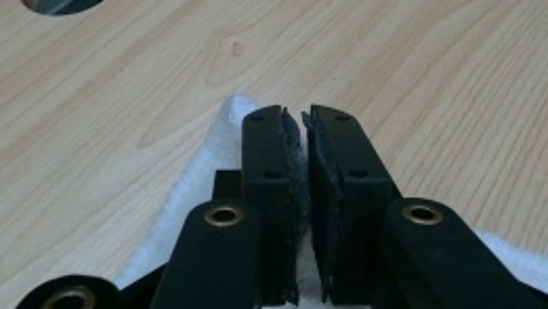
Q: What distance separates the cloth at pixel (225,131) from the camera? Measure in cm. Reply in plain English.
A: The cloth at pixel (225,131) sits about 17.8 centimetres away.
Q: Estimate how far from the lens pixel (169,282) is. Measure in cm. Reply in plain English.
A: Its depth is about 6.1 centimetres.
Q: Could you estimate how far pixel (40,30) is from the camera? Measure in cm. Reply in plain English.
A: Maybe 20.8 centimetres.
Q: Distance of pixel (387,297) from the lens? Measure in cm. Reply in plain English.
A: Pixel (387,297) sits about 7.9 centimetres away.
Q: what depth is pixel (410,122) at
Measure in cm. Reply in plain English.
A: About 18.2 centimetres.
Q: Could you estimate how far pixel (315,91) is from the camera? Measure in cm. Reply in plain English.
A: The camera is 19.0 centimetres from pixel (315,91).
